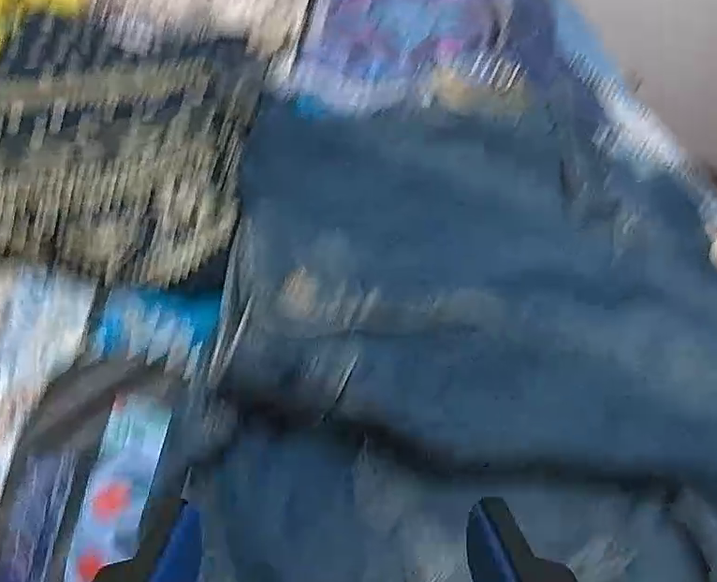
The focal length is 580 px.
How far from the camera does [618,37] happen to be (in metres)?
1.571

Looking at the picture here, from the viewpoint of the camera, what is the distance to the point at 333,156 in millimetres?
317

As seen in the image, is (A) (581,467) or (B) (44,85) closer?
(A) (581,467)

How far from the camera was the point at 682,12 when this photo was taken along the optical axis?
1481 mm

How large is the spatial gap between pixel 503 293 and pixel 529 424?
0.074 m

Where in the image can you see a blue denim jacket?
(485,288)

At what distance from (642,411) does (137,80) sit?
364 mm

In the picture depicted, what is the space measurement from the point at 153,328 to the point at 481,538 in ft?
0.713

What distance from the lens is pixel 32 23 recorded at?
338mm

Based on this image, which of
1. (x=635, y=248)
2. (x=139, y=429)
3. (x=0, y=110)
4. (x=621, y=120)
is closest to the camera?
(x=139, y=429)

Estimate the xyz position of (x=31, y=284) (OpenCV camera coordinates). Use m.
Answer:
(-0.168, -0.008, 0.263)

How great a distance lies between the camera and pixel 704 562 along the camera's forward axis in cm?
18.8

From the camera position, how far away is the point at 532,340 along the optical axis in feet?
0.808

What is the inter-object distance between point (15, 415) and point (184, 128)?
8.04 inches

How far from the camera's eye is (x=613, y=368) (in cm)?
25.1

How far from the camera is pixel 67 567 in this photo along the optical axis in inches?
7.57

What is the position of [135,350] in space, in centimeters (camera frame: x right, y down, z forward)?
(-10.8, 2.7, 26.3)

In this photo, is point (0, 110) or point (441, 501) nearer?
point (441, 501)
